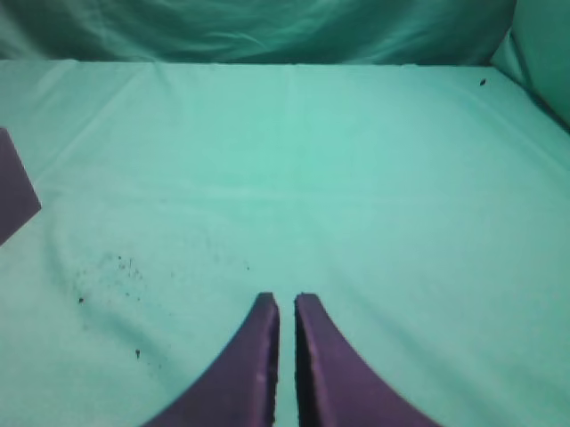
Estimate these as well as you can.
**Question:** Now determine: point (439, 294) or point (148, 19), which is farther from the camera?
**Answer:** point (148, 19)

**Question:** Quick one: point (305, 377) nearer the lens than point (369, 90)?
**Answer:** yes

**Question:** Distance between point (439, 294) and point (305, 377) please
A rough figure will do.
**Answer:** 229 mm

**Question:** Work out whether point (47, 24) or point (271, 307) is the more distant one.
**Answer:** point (47, 24)

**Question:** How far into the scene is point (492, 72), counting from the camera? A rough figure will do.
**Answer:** 611 mm

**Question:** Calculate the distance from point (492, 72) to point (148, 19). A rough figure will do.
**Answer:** 514 mm

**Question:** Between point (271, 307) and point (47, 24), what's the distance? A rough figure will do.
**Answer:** 776 mm

